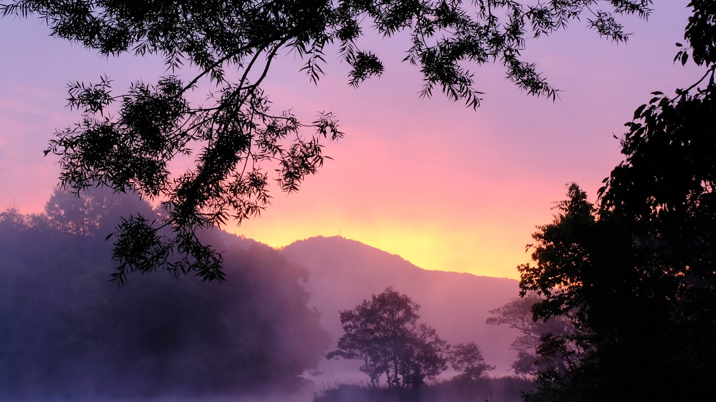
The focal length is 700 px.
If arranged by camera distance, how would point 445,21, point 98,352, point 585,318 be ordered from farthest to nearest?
point 98,352
point 585,318
point 445,21

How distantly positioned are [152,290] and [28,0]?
47436mm

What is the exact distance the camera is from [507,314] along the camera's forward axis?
68.3 m

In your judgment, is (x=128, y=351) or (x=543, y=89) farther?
(x=128, y=351)

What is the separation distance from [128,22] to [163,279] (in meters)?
48.2

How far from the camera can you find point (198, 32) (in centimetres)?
986

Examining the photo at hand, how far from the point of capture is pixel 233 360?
56.5m

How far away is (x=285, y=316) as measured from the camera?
63435 millimetres

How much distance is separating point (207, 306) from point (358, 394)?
15533mm

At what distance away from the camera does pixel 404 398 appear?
191ft

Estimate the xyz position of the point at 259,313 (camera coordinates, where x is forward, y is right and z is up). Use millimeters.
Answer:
(60826, -8736, -9846)

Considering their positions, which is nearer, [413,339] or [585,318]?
[585,318]

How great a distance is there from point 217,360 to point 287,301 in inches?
414

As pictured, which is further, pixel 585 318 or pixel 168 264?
pixel 585 318

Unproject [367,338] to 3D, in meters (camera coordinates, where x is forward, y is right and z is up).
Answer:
(59.72, 0.63, -11.62)

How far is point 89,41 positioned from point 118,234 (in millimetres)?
2819

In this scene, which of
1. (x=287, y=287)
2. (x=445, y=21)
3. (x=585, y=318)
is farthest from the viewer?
(x=287, y=287)

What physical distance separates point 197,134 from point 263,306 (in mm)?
53568

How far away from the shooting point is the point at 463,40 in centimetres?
1125

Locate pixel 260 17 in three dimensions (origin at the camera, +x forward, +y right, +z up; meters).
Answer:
(9.13, -1.31, 2.44)

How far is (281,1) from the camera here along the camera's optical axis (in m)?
9.18

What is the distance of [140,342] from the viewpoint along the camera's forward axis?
176 feet

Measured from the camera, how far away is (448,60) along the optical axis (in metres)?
10.9
